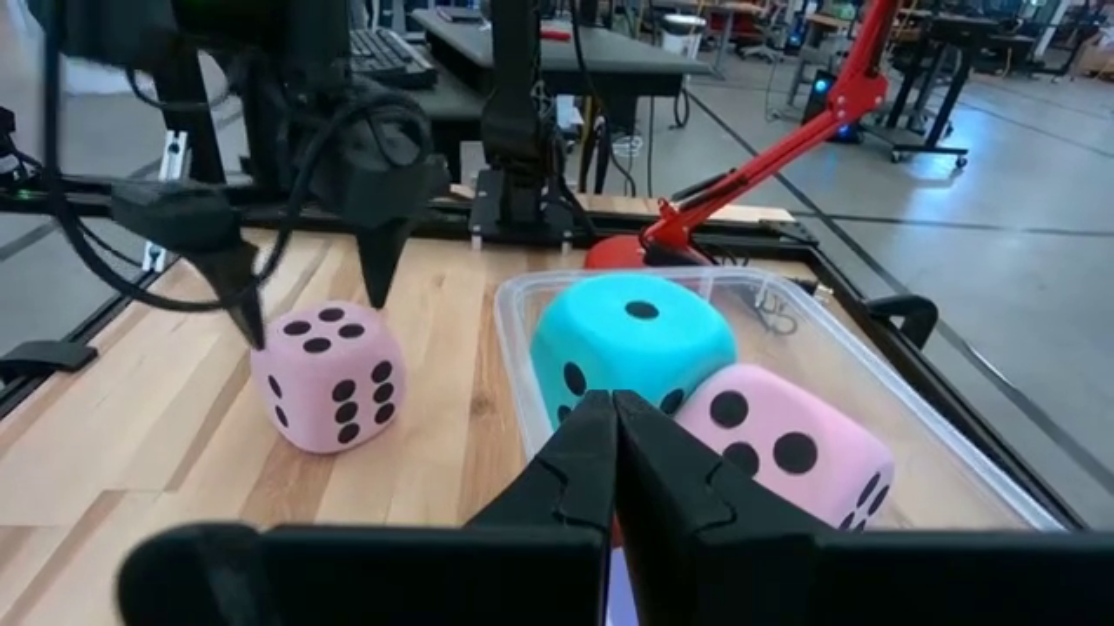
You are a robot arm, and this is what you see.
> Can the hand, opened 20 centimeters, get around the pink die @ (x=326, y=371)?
Yep.
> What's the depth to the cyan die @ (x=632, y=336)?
It's about 26.3 centimeters away.
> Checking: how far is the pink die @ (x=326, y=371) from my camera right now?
35.3 centimeters.
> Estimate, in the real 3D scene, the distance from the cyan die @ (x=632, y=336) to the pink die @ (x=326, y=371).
It's about 20.2 centimeters.
